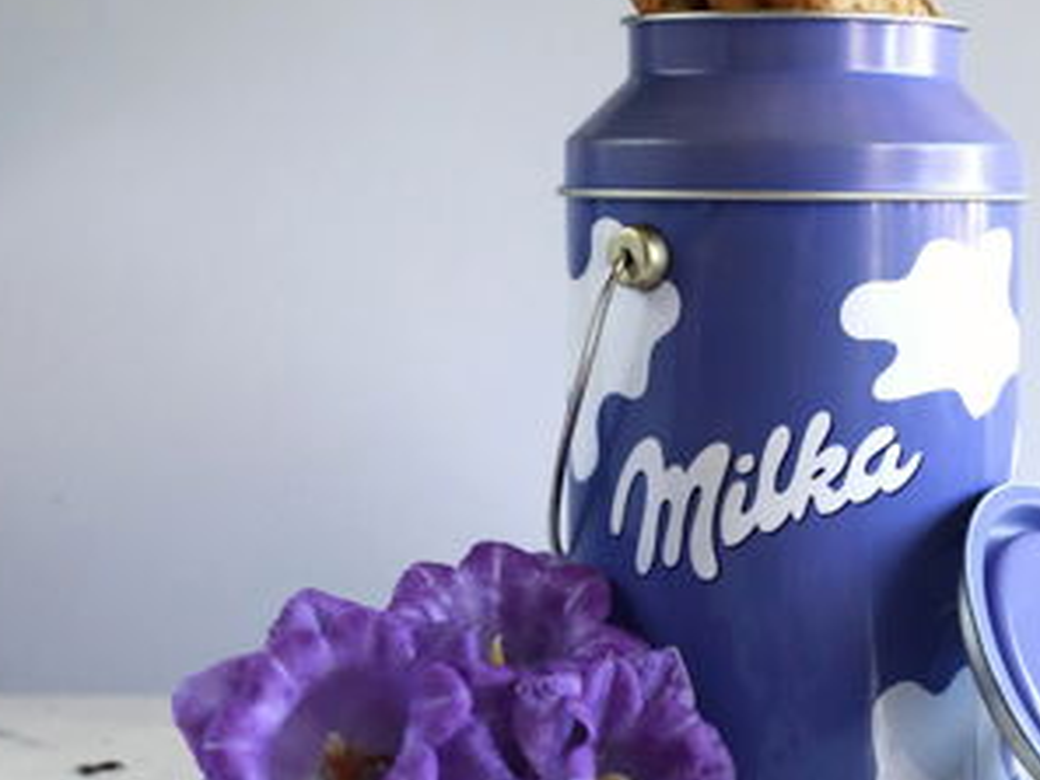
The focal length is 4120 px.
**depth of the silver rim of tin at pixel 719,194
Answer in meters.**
Estimated at 0.838 meters.

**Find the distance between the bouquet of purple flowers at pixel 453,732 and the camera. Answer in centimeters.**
Estimated at 82.5 centimeters.

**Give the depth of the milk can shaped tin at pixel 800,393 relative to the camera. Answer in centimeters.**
Depth: 84.5 centimeters.

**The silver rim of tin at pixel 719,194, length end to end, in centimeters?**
Estimated 9.7 centimeters.

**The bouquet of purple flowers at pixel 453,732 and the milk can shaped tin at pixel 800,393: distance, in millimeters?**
It's about 100 millimeters.

